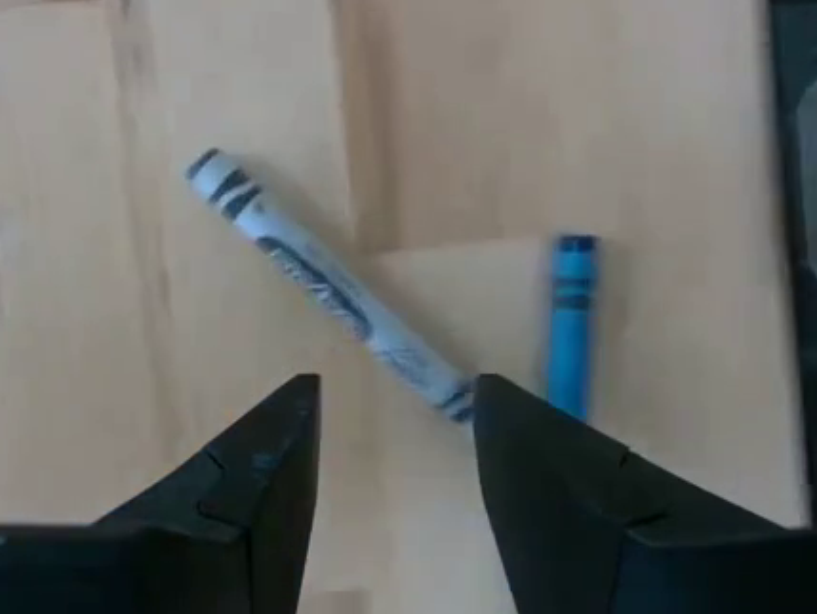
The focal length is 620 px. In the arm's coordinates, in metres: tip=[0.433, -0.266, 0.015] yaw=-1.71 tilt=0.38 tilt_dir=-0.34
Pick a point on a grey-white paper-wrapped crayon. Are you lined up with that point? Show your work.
Grey-white paper-wrapped crayon: at (328, 285)
Going straight down, the gripper lands at: (388, 392)
Error right in the picture ≈ -0.012 m
Error up in the picture ≈ 0.023 m
Picture right, in the arm's axes = (cos(yaw), sin(yaw)) = (cos(-1.71), sin(-1.71)) = (-0.139, -0.990)
Picture up, in the arm's axes = (-sin(yaw), cos(yaw)) = (0.990, -0.139)
Move = error right × picture right + error up × picture up = -0.012 × (-0.139, -0.990) + 0.023 × (0.990, -0.139) = (0.024, 0.009) m
New position = tip + move = (0.433, -0.266) + (0.024, 0.009) = (0.457, -0.257) m
Length of the move = √(0.024² + 0.009²) = 0.026 m
Lined up (within 0.02 m)? 0.026 ≥ 0.02, so no
